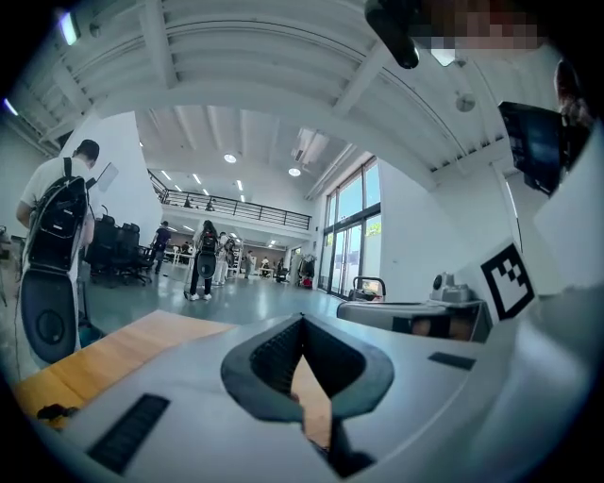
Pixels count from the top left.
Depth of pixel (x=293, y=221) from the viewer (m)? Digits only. 6.52
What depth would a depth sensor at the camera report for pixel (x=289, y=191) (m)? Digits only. 6.57
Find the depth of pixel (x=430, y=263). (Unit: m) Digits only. 1.82
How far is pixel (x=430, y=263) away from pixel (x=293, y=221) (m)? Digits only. 5.46
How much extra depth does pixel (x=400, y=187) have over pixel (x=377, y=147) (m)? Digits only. 1.11
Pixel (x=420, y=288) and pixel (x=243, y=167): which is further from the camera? pixel (x=243, y=167)
